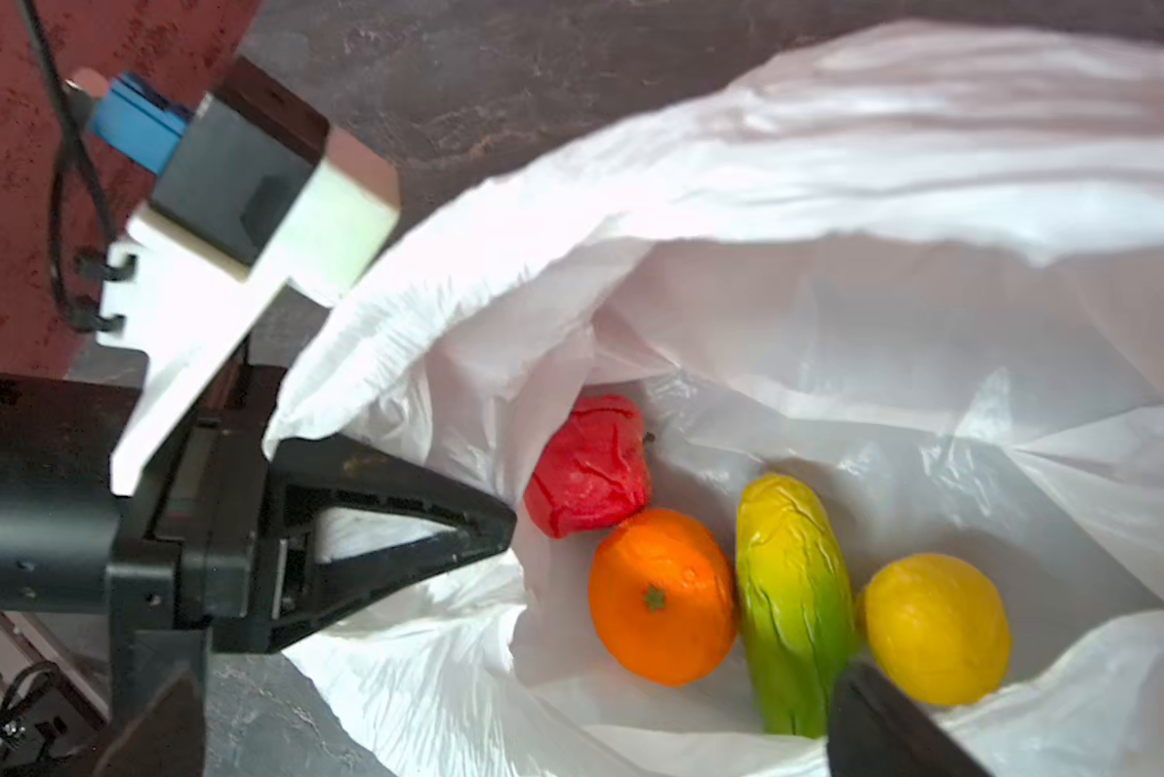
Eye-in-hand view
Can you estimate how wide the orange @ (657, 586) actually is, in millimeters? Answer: approx. 67 mm
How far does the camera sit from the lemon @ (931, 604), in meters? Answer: approx. 0.27 m
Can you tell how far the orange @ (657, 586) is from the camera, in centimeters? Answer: approx. 31 cm
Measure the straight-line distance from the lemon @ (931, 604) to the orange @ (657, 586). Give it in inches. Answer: approx. 4 in
